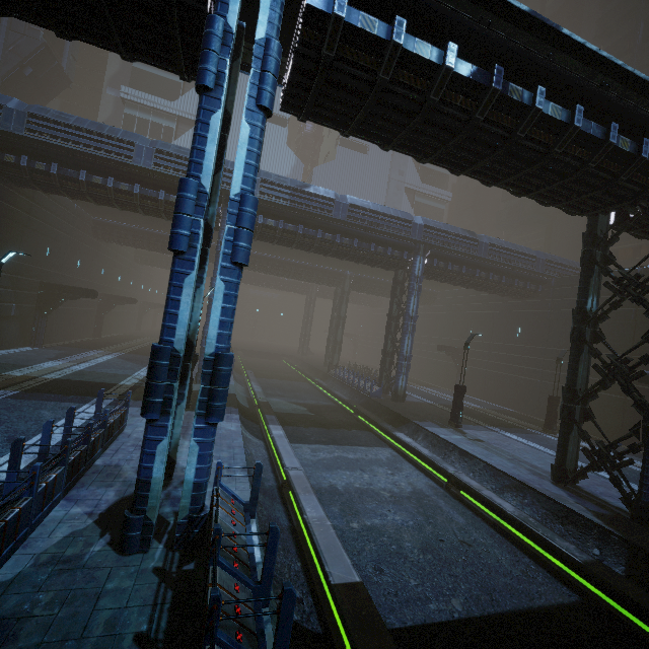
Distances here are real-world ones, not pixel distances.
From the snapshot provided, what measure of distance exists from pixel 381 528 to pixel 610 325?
24.0m

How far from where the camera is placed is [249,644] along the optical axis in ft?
13.2

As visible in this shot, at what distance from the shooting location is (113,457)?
9.07 metres

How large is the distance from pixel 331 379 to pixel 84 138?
25.9 meters

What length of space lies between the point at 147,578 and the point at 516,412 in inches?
1203

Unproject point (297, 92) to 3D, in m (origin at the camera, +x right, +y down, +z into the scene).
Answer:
(-0.67, -5.75, 8.05)

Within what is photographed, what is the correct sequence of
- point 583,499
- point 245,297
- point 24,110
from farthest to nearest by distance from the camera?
point 245,297 → point 24,110 → point 583,499

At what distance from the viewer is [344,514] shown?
998 centimetres

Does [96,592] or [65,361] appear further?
[65,361]

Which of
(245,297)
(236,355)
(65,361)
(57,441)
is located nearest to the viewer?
(57,441)

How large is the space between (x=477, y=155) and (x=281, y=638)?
11.5m

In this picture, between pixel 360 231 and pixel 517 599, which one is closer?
pixel 517 599

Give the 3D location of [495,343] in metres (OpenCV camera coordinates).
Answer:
(17.05, 1.87, 32.38)

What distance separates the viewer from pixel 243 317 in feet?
256

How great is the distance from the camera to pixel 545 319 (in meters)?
27.8

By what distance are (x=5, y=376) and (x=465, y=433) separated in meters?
23.4

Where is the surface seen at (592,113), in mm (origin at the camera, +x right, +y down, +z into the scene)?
(7278, -5737, 8805)

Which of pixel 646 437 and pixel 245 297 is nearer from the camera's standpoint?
pixel 646 437

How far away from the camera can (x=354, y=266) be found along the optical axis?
35.5 m

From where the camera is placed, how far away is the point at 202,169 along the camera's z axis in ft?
19.3

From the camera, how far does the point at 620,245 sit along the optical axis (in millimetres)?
35500

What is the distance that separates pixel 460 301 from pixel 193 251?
3710cm

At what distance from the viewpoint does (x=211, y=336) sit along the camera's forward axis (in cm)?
597
